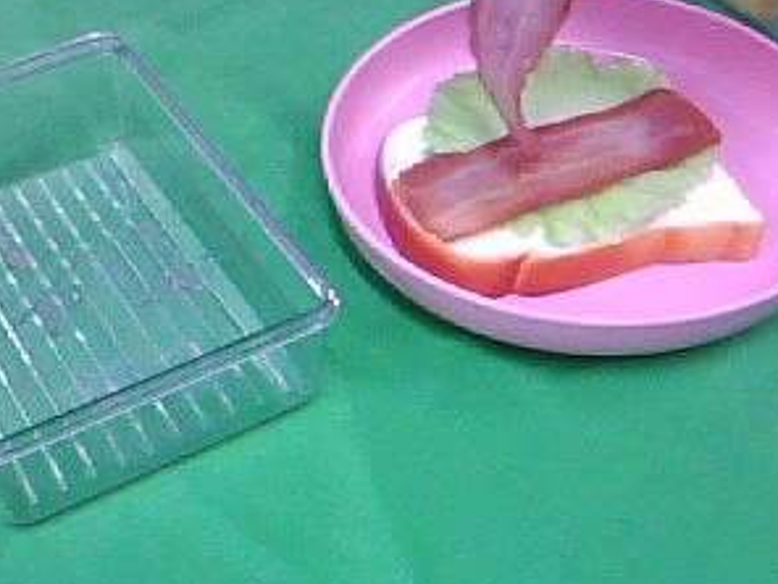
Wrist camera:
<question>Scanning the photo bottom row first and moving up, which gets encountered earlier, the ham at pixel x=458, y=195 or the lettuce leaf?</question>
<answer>The ham</answer>
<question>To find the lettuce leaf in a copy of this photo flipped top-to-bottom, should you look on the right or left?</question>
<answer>Right</answer>
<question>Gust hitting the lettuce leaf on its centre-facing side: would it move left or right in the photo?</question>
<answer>Right</answer>
